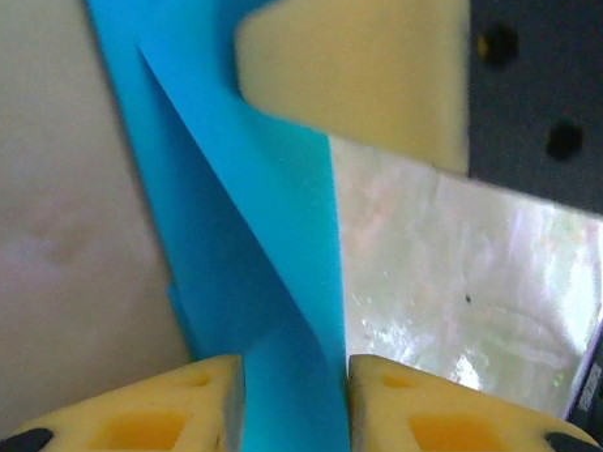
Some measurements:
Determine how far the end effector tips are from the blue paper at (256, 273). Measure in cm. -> 1.6 cm away.
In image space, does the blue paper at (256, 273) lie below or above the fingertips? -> The blue paper at (256, 273) appears above the fingertips in the picture.
